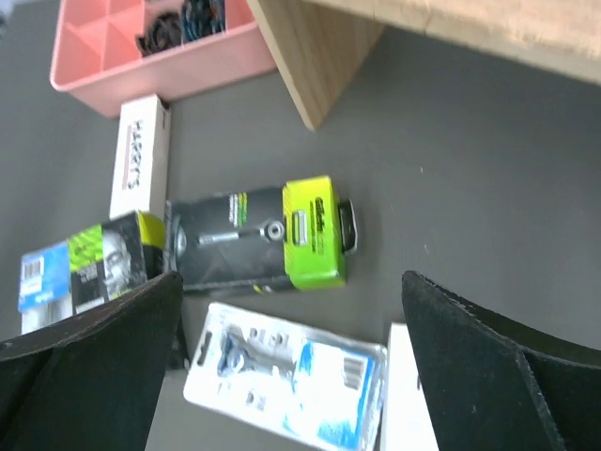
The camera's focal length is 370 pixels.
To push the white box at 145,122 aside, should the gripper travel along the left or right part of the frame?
left

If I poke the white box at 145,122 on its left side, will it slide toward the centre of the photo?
yes

